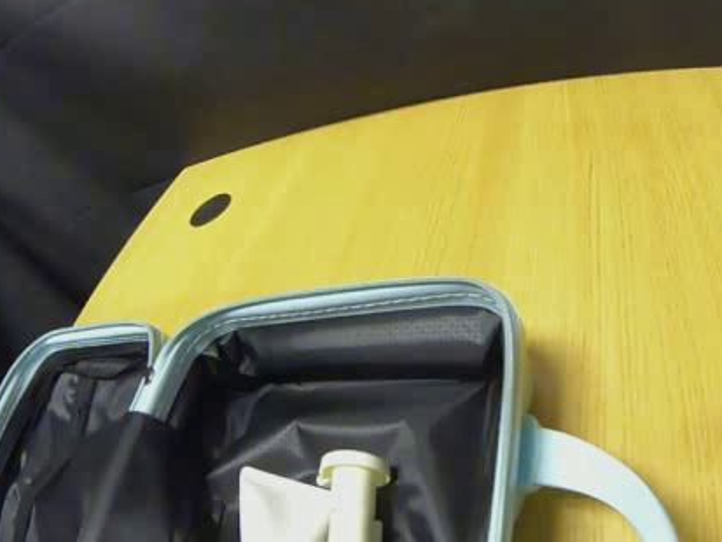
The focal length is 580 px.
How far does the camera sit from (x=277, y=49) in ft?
1.96

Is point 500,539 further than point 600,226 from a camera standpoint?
No

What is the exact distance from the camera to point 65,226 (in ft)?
2.58

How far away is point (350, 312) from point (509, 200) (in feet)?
0.63

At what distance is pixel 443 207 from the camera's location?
0.46 metres

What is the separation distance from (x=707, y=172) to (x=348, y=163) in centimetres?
34.9

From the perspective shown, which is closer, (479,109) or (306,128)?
(479,109)

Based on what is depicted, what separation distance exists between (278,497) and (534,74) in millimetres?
511

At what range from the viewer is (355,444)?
0.995 feet

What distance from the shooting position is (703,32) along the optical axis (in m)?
0.44

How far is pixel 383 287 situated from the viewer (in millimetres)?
294

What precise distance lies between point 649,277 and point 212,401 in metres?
0.30

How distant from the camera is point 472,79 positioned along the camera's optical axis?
1.884 ft

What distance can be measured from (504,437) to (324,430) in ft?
0.48

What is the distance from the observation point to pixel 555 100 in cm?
52.0

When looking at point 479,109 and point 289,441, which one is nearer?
point 289,441

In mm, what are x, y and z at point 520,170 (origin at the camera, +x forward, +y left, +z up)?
(454, -129, 99)

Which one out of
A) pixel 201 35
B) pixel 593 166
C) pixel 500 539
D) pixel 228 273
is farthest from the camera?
pixel 201 35

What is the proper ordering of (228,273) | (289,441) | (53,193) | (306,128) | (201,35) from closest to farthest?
(289,441) → (228,273) → (201,35) → (306,128) → (53,193)

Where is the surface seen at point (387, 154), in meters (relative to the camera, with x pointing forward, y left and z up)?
(0.562, -0.022, 0.134)

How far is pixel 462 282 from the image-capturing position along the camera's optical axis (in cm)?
27.3

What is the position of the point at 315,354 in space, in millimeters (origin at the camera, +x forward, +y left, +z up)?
(333, 28, -55)

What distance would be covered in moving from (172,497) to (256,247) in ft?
0.97
